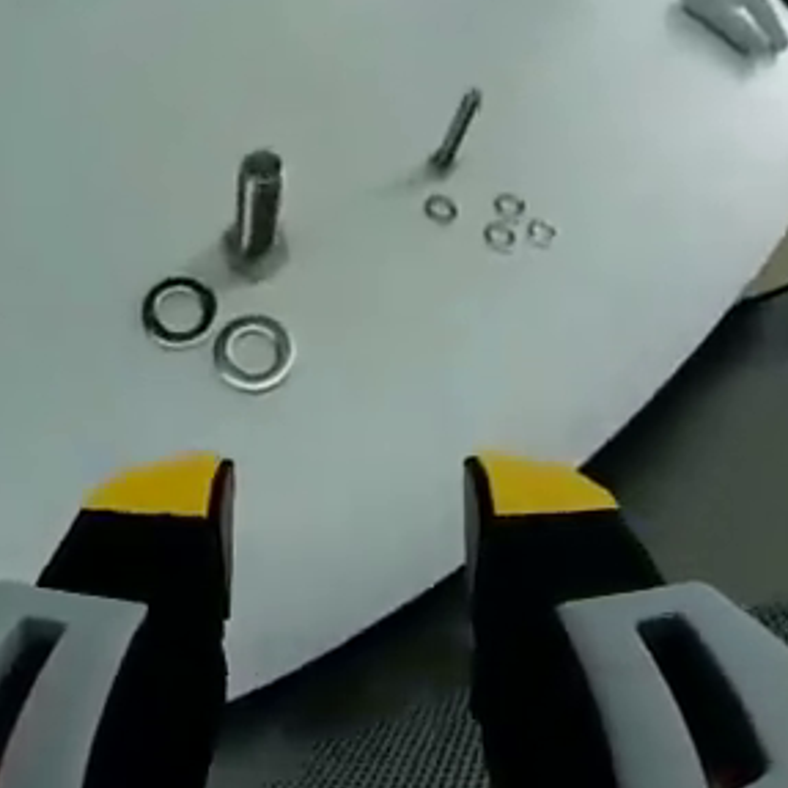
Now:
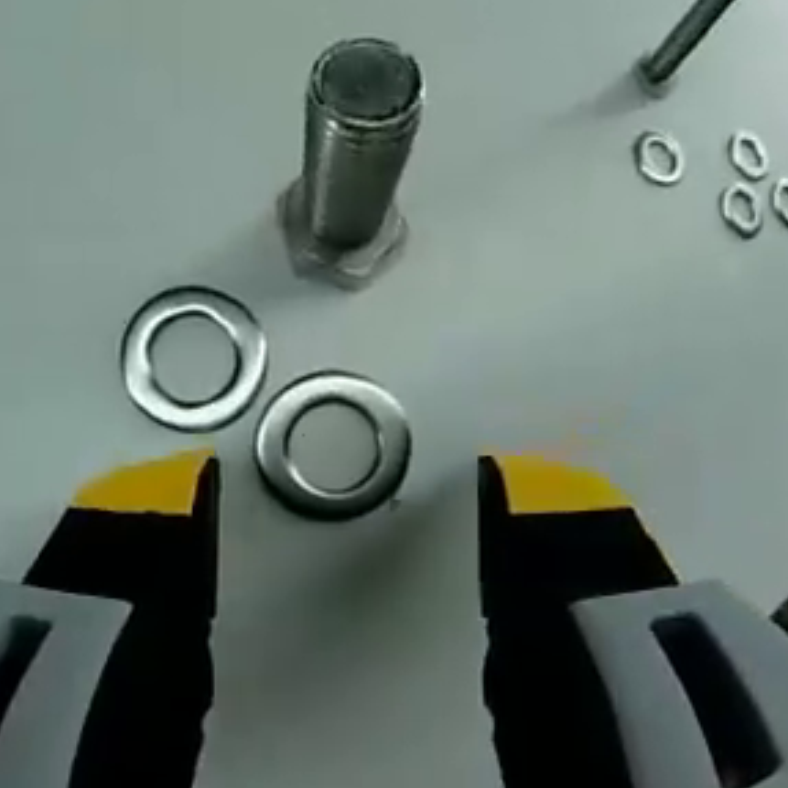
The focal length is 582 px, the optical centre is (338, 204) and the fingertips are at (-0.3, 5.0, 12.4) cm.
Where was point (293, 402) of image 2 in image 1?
[232, 334]
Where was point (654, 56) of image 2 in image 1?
[440, 148]
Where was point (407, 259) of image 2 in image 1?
[291, 263]
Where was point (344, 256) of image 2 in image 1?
[256, 259]
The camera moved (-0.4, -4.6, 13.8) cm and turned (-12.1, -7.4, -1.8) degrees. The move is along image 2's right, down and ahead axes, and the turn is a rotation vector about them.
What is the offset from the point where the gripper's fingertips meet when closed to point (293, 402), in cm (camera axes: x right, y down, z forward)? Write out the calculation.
Same point in image 1: (232, 334)
Lens distortion: small
With the camera's turn undone = (232, 334) rotated by (12.1, 7.4, 1.8) degrees = (308, 206)
Shift in y = 206 − 402 = -196 px
Pixels from centre = 206 − 204 = 2 px
Depth = (focal length × move down − pixels from centre × move ahead) ÷ shift = (582 × (-4.6) − 2 × 13.8) ÷ (-196) = (-2677.2 − 27.6) ÷ (-196) = -2704.8 ÷ (-196) = 13.8 cm
Right of the camera ≈ -1.1 cm
Down from the camera ≈ 4.9 cm
From the fingertips = (right, down, depth) − fingertips = (-1.1, 4.9, 13.8) − (-0.3, 5.0, 12.4) = (-0.8, -0.1, 1.4) cm
Is that point where the fingertips would close? maybe
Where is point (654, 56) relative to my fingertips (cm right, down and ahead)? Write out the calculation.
Same point in image 1: (440, 148)
Lens distortion: too large to triangulate
Depth by eye ≈ 17.5 cm
Right of the camera ≈ 10.9 cm
Down from the camera ≈ -5.1 cm
From the fingertips = (right, down, depth) − fingertips = (10.9, -5.1, 17.5) − (-0.3, 5.0, 12.4) = (11.2, -10.1, 5.1) cm
Is that point where the fingertips would close? no
